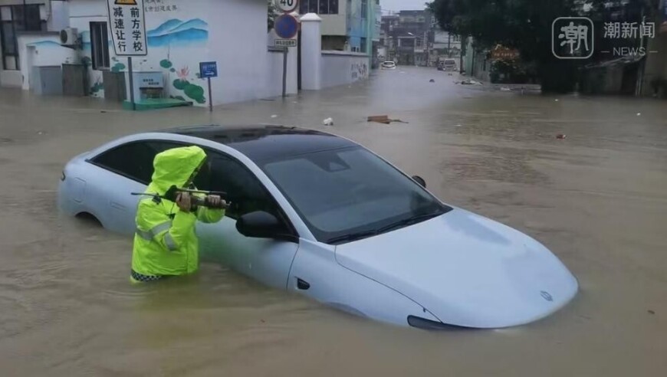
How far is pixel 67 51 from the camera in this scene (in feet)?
73.4

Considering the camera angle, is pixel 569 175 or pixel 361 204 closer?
pixel 361 204

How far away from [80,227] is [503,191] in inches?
190

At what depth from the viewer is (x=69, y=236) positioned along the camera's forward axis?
585 cm

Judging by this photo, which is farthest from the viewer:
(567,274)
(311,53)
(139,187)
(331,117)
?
(311,53)

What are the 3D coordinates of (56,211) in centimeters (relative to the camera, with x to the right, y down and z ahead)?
(-279, 23, 686)

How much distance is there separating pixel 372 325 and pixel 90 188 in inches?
125

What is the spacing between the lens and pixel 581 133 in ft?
45.7

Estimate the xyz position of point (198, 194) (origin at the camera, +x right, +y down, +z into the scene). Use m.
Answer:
(-0.84, 0.04, 4.24)

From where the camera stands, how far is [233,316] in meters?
4.08

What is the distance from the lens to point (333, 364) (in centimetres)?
345

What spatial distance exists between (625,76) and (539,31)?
415 cm

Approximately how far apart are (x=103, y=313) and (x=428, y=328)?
208cm

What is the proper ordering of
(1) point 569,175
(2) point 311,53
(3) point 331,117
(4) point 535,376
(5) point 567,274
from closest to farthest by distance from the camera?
1. (4) point 535,376
2. (5) point 567,274
3. (1) point 569,175
4. (3) point 331,117
5. (2) point 311,53

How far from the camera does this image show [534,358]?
3377mm

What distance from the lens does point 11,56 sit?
2694 cm

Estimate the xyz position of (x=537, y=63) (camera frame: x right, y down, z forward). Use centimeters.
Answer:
(942, -580, 3153)

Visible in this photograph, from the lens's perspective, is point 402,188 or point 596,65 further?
point 596,65

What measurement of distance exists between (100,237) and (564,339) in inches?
147

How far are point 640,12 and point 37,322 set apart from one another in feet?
94.8

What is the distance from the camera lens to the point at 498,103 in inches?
894

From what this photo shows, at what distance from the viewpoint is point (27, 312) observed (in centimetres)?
435

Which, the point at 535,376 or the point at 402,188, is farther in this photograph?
the point at 402,188
